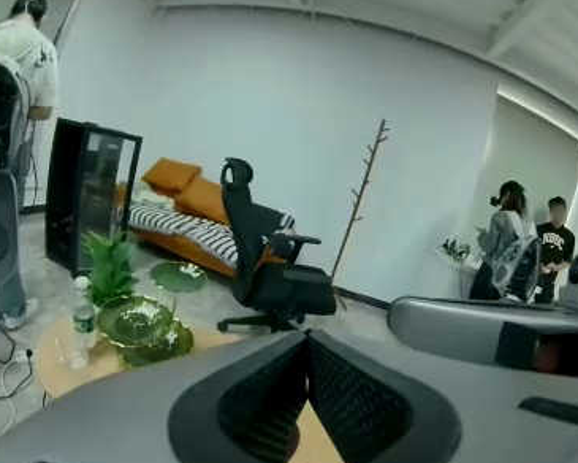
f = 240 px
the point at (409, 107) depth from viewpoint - 1.87m
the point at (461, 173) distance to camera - 1.88m
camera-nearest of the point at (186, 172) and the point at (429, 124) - the point at (429, 124)
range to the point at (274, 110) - 2.17m
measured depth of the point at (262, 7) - 1.98m
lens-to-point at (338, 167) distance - 2.15m
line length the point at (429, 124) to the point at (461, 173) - 0.56m
